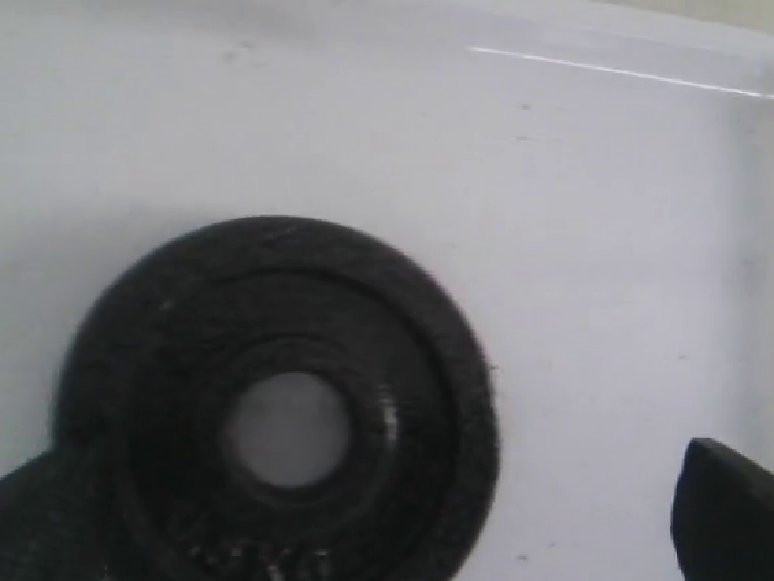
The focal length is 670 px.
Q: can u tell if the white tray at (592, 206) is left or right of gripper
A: It's right for the white tray at (592, 206).
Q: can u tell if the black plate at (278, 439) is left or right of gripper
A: It's left for the black plate at (278, 439).
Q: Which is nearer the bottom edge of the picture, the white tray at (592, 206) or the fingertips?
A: The fingertips are nearer the bottom of the picture than the white tray at (592, 206).
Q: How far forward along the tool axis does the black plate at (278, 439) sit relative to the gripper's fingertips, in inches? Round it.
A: 1 inch or so.
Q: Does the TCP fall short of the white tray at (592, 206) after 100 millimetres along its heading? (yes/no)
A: No.
